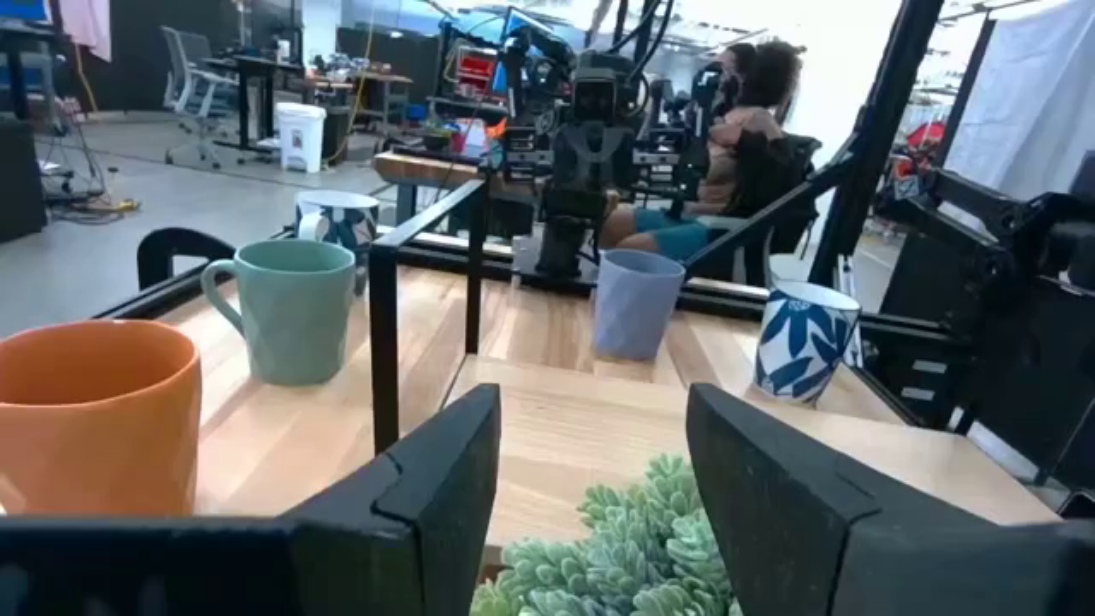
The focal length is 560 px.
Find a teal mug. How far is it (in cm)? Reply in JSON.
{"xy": [295, 305], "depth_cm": 40.8}
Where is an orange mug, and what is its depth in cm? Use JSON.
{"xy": [100, 377], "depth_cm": 28.7}
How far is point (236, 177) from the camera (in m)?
4.919
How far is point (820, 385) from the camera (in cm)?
54.2
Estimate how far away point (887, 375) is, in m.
0.785
